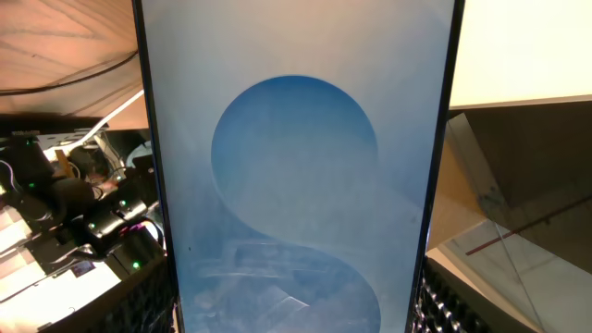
What depth would a depth sensor at the camera report for the surface at (183, 56)?
[A] 155mm
[B] 73mm
[C] 35mm
[D] 16mm
-> [B]
What depth would a depth sensor at the camera report for the surface at (280, 190)?
[A] 83mm
[B] 702mm
[C] 170mm
[D] 345mm
-> [A]
What depth would a depth sensor at the camera report for the surface at (60, 41)?
[A] 181mm
[B] 316mm
[C] 551mm
-> [B]
What depth would a depth sensor at the camera report for the surface at (484, 66)?
[A] 602mm
[B] 284mm
[C] 134mm
[D] 63mm
-> [A]
What depth would a depth sensor at the camera report for the surface at (478, 26)?
[A] 837mm
[B] 560mm
[C] 375mm
[D] 1250mm
-> [B]
